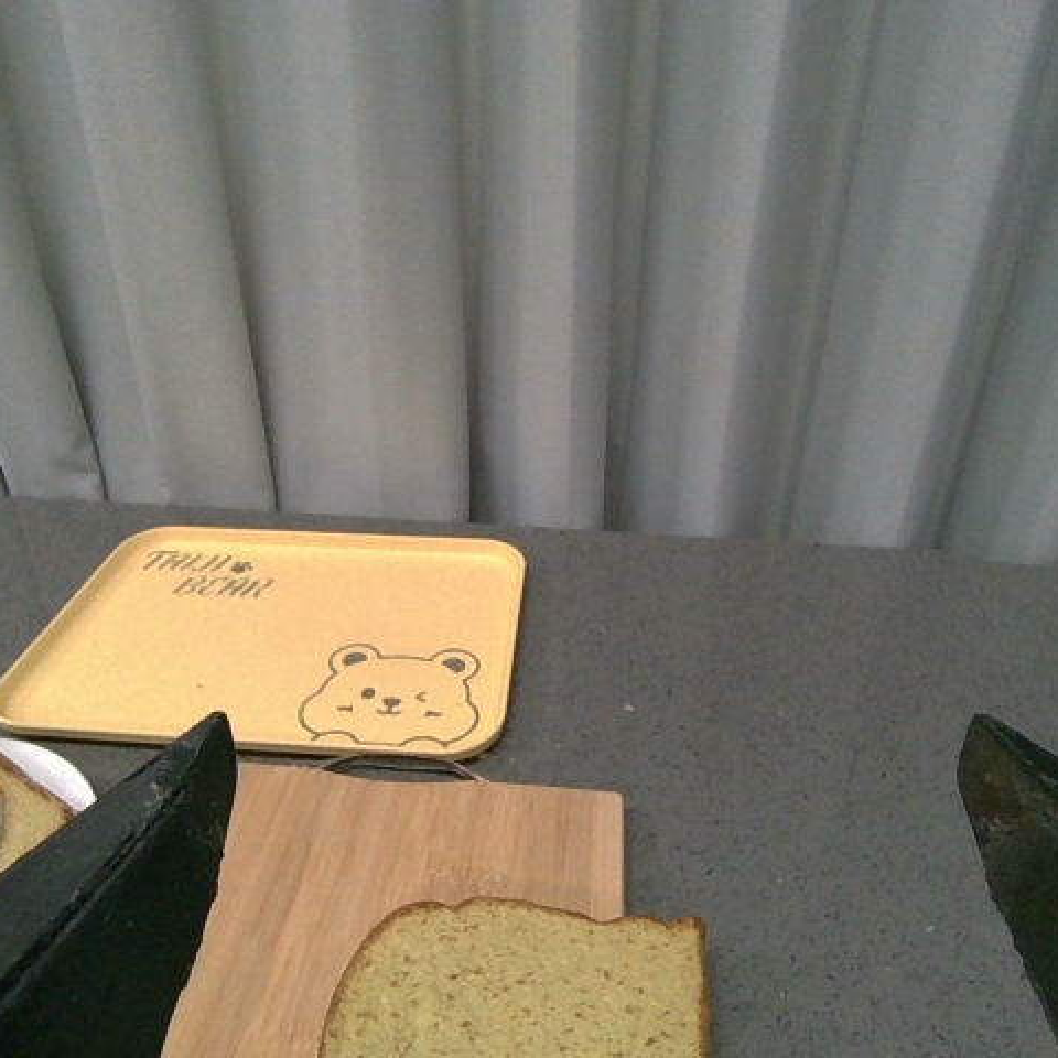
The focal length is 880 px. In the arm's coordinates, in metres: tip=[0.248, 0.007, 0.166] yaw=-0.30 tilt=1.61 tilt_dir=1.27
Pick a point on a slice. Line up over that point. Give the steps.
Slice: pixel (519, 979)
Going straight down, the gripper lands: below the picture
Gap right in the picture ~ -0.010 m
Gap up in the picture ~ 0.149 m
Picture right, in the arm's axes = (cos(yaw), sin(yaw)) = (cos(-0.30), sin(-0.30)) = (0.955, -0.296)
Picture up, in the arm's axes = (-sin(yaw), cos(yaw)) = (0.296, 0.955)
Move = gap right * picture right + gap up * picture up = -0.010 * (0.955, -0.296) + 0.149 * (0.296, 0.955) = (0.035, 0.145) m
New position = tip + move = (0.248, 0.007) + (0.035, 0.145) = (0.283, 0.152) m
Length of the move = sqrt(0.035**2 + 0.145**2) = 0.149 m
Already lined up (within 0.02 m)? 0.149 >= 0.02, so no
